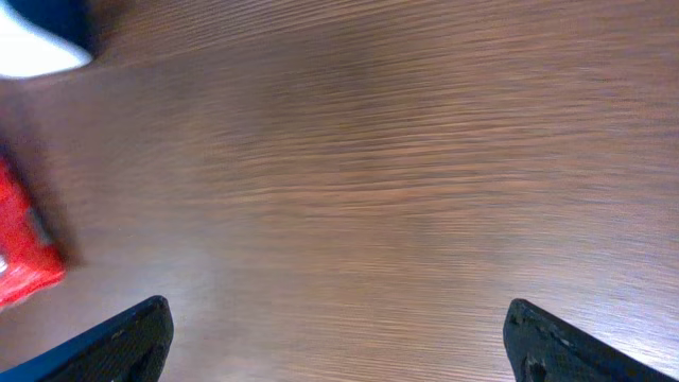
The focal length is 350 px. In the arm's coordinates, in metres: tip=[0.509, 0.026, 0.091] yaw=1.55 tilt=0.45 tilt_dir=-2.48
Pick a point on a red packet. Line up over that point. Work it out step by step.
Red packet: at (32, 268)
Where the gripper would land: (389, 240)
Gap right in the image ≈ -0.257 m
Gap up in the image ≈ -0.036 m
Image right, in the arm's axes = (cos(yaw), sin(yaw)) = (cos(1.55), sin(1.55)) = (0.021, 1.000)
Image up, in the arm's axes = (-sin(yaw), cos(yaw)) = (-1.000, 0.021)
Move = gap right × image right + gap up × image up = -0.257 × (0.021, 1.000) + (-0.036) × (-1.000, 0.021) = (0.031, -0.258) m
New position = tip + move = (0.509, 0.026) + (0.031, -0.258) = (0.540, -0.232) m
Length of the move = √(0.031² + (-0.258)²) = 0.260 m
Lined up before moving (within 0.02 m)? 0.260 ≥ 0.02, so no
